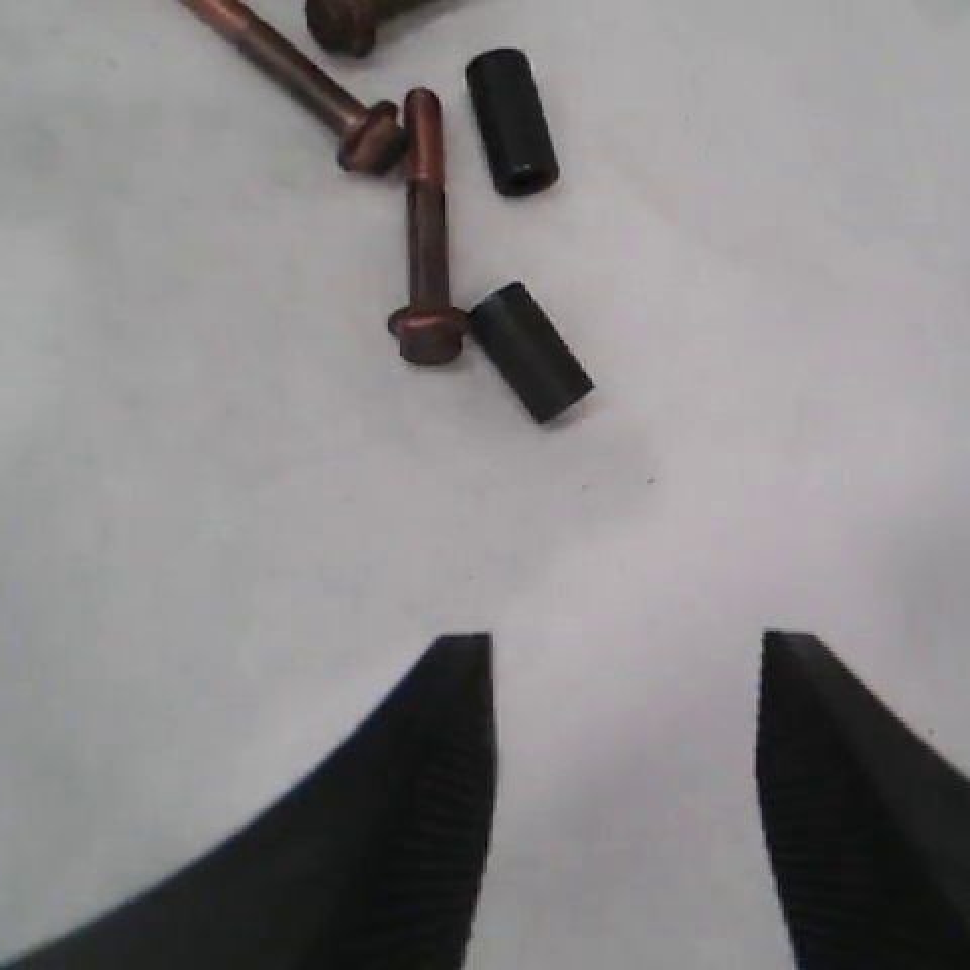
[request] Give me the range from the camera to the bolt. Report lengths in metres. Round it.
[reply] 0.26
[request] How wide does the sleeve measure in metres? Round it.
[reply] 0.02
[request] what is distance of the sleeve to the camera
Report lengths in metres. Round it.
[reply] 0.26
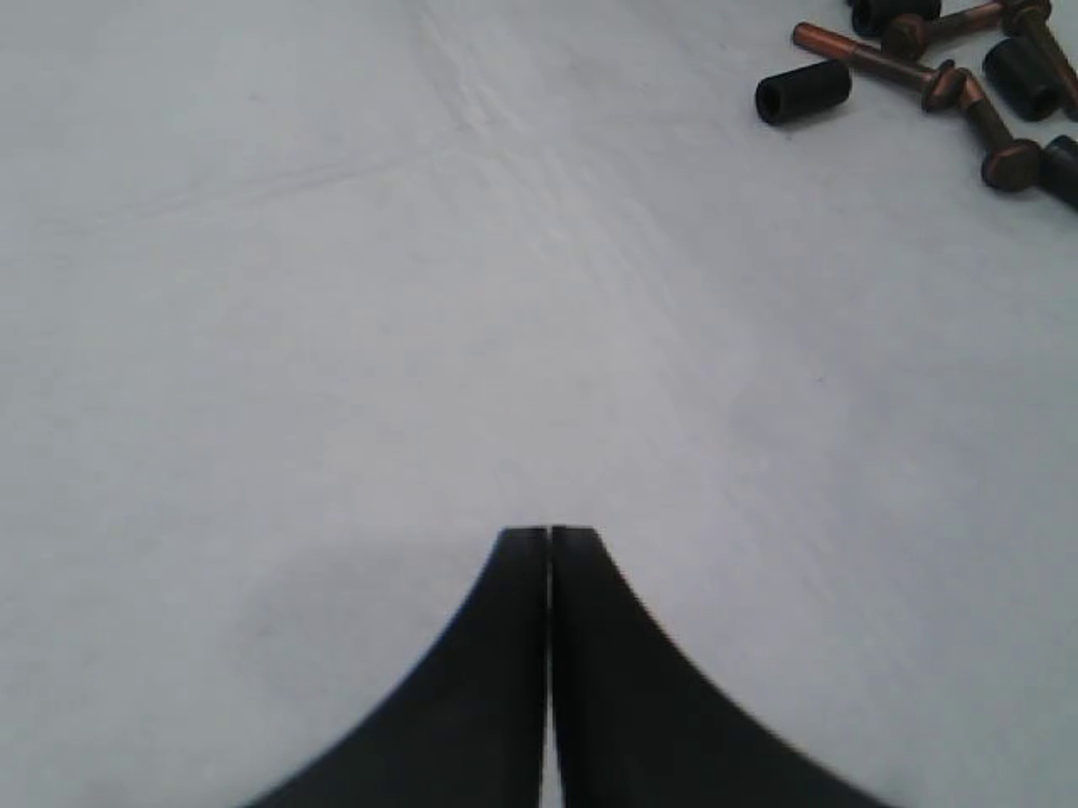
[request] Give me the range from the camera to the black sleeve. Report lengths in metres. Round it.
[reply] 0.33
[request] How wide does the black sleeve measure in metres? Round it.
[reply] 0.02
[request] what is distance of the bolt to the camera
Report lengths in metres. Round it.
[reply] 0.36
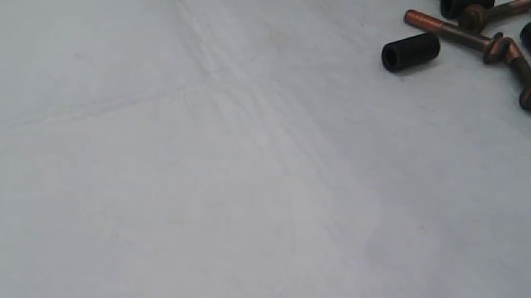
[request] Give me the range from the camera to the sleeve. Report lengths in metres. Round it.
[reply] 0.33
